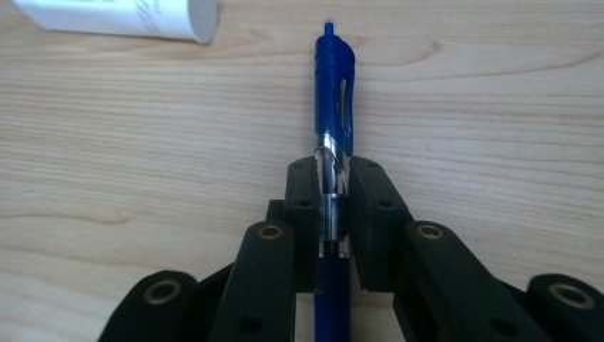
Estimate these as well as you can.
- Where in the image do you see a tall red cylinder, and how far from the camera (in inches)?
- No tall red cylinder in view, so I can't say.
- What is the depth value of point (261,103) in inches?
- About 5.3 inches.
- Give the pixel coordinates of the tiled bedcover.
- I can't spot any tiled bedcover.
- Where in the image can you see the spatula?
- I don't see any spatula in this image.
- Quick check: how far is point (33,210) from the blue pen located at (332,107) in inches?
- About 5.1 inches.
